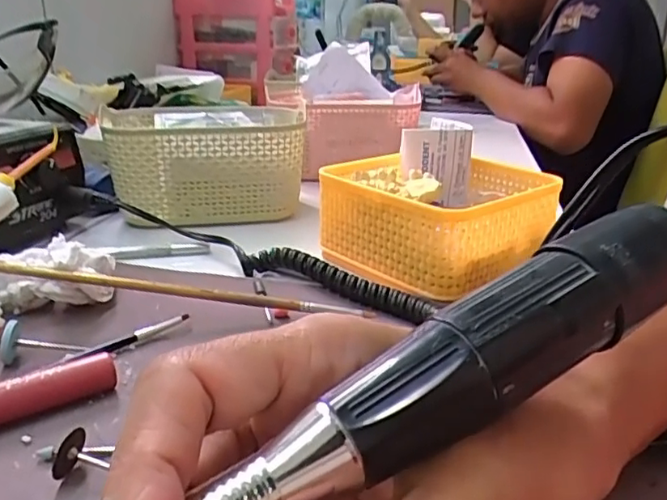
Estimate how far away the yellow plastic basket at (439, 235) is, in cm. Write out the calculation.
Edges: (319, 201), (556, 218)
Physical size ~ 17.3 cm
Size in pixels = sqrt((556 - 319)**2 + (218 - 201)**2) = 238 px
Focal length ~ 590 px
Depth = focal length * physical size / size in pixels = 590 * 17.3 / 238 = 42.9 cm
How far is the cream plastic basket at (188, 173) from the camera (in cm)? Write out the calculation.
Edges: (107, 166), (302, 166)
Physical size ~ 17.7 cm
Size in pixels = 302 - 107 = 195 px
Depth = focal length * physical size / size in pixels = 590 * 17.7 / 195 = 53.6 cm
